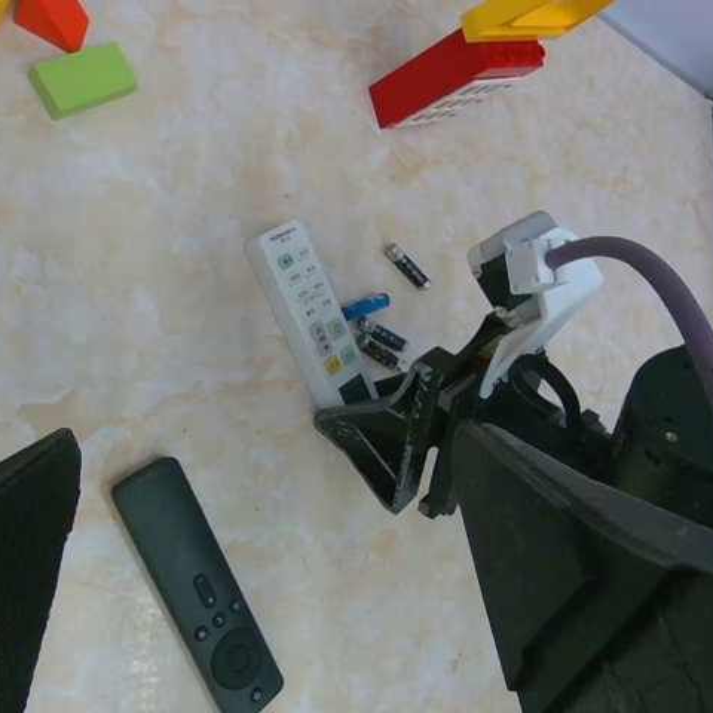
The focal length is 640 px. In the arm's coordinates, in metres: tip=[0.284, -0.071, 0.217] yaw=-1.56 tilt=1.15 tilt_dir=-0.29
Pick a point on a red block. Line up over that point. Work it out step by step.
Red block: at (459, 63)
Spot straight below the gripper: (47, 458)
Error right in the image ≈ 0.215 m
Error up in the image ≈ 0.252 m
Image right, in the arm's axes = (cos(yaw), sin(yaw)) = (cos(-1.56), sin(-1.56)) = (0.011, -1.000)
Image up, in the arm's axes = (-sin(yaw), cos(yaw)) = (1.000, 0.011)
Move = error right × image right + error up × image up = 0.215 × (0.011, -1.000) + 0.252 × (1.000, 0.011) = (0.254, -0.212) m
New position = tip + move = (0.284, -0.071) + (0.254, -0.212) = (0.538, -0.283) m
Length of the move = √(0.254² + (-0.212)²) = 0.331 m
Already lined up (within 0.02 m)? 0.331 ≥ 0.02, so no
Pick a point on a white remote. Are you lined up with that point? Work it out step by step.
White remote: at (284, 260)
Spot straight below the gripper: (47, 458)
Error right in the image ≈ 0.127 m
Error up in the image ≈ 0.122 m
Image right, in the arm's axes = (cos(yaw), sin(yaw)) = (cos(-1.56), sin(-1.56)) = (0.011, -1.000)
Image up, in the arm's axes = (-sin(yaw), cos(yaw)) = (1.000, 0.011)
Move = error right × image right + error up × image up = 0.127 × (0.011, -1.000) + 0.122 × (1.000, 0.011) = (0.123, -0.126) m
New position = tip + move = (0.284, -0.071) + (0.123, -0.126) = (0.407, -0.197) m
Length of the move = √(0.123² + (-0.126)²) = 0.176 m
Lined up (within 0.02 m)? 0.176 ≥ 0.02, so no
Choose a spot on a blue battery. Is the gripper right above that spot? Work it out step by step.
Blue battery: at (367, 305)
Spot straight below the gripper: (47, 458)
Error right in the image ≈ 0.199 m
Error up in the image ≈ 0.106 m
Image right, in the arm's axes = (cos(yaw), sin(yaw)) = (cos(-1.56), sin(-1.56)) = (0.011, -1.000)
Image up, in the arm's axes = (-sin(yaw), cos(yaw)) = (1.000, 0.011)
Move = error right × image right + error up × image up = 0.199 × (0.011, -1.000) + 0.106 × (1.000, 0.011) = (0.108, -0.198) m
New position = tip + move = (0.284, -0.071) + (0.108, -0.198) = (0.392, -0.269) m
Length of the move = √(0.108² + (-0.198)²) = 0.226 m
Lined up (within 0.02 m)? 0.226 ≥ 0.02, so no
